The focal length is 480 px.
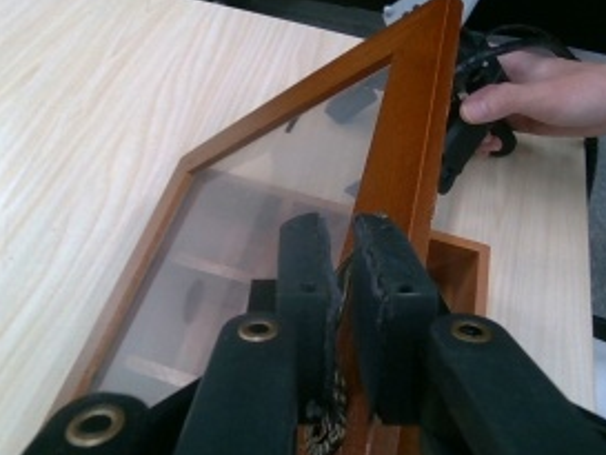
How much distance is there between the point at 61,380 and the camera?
283mm

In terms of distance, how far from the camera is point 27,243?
1.080 ft

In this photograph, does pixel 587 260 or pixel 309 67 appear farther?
pixel 309 67

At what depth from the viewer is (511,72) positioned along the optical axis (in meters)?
0.332

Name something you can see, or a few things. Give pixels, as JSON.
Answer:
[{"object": "glass lid", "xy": [413, 147]}]

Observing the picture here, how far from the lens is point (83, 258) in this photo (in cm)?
32.6

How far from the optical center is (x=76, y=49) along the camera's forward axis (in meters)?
0.437

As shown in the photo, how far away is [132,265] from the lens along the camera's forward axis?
1.003 ft

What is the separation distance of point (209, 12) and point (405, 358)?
480 millimetres

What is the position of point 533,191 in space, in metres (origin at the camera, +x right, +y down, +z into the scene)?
(0.186, -0.029, 0.392)

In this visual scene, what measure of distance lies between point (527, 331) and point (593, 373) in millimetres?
47

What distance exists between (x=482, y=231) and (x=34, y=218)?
0.329 metres

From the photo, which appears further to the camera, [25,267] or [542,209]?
[542,209]

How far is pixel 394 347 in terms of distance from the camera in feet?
0.258

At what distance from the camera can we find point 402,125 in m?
0.161

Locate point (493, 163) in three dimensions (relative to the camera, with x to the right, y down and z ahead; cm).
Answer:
(15.9, -5.4, 40.5)

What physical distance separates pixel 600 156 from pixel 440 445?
4.788 feet

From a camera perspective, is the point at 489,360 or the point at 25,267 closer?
the point at 489,360
